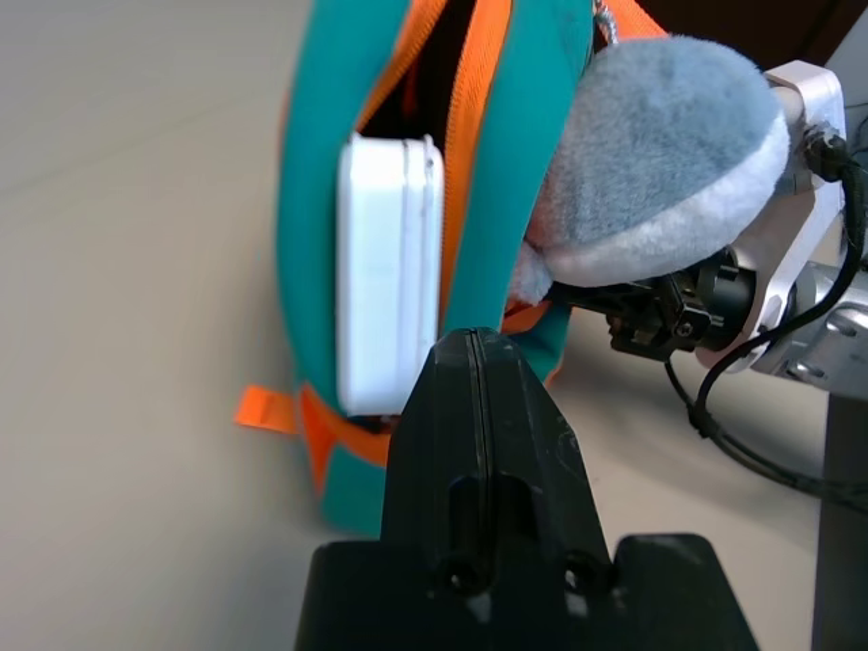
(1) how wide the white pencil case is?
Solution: 3.0 cm
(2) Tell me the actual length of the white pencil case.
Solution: 8.1 cm
